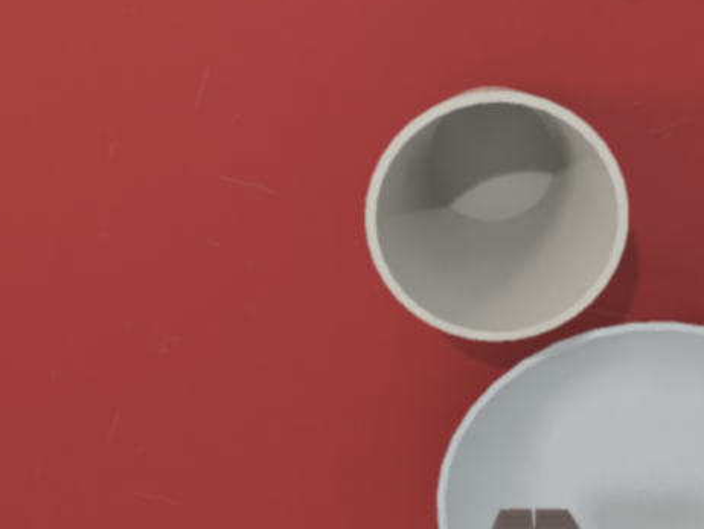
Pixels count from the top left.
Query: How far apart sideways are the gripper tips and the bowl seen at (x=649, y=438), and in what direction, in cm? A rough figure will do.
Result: Best guess: 7cm to the right.
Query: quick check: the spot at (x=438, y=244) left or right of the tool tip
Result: Looks like left.
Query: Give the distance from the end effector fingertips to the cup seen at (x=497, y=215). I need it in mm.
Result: The fingertips are 196mm from the cup seen at (x=497, y=215).
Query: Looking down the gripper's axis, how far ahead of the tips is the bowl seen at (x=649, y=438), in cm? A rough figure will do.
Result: The bowl seen at (x=649, y=438): 19cm.
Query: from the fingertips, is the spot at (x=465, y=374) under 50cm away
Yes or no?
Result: Yes.
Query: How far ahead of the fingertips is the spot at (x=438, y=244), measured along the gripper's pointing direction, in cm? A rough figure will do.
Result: Something like 16cm.
